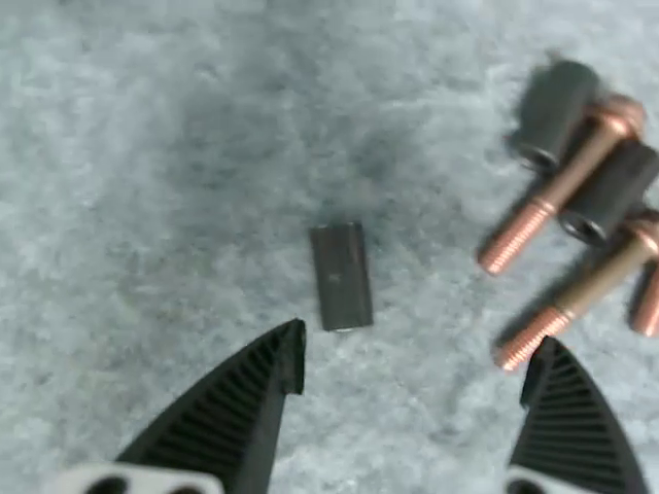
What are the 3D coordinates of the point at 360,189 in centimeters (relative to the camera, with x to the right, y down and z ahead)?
(0.6, -2.0, 15.7)

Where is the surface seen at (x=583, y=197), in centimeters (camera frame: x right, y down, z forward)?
(7.7, -1.6, 15.0)

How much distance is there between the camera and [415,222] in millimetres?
158

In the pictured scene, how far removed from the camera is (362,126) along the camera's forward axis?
0.16 m

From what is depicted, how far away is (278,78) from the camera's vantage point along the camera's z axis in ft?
0.52

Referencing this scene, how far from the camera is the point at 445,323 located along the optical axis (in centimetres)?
15.7

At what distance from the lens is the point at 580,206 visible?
0.15 metres

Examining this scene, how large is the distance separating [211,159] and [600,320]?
14.3cm

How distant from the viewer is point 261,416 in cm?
9.5

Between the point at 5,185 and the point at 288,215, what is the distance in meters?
0.09

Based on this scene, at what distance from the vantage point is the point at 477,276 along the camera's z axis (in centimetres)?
15.8

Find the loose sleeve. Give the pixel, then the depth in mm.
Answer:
[342,276], 145 mm

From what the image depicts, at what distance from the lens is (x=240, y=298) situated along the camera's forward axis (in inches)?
6.04

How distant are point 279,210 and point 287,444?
0.08m

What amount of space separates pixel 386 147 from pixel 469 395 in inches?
3.46
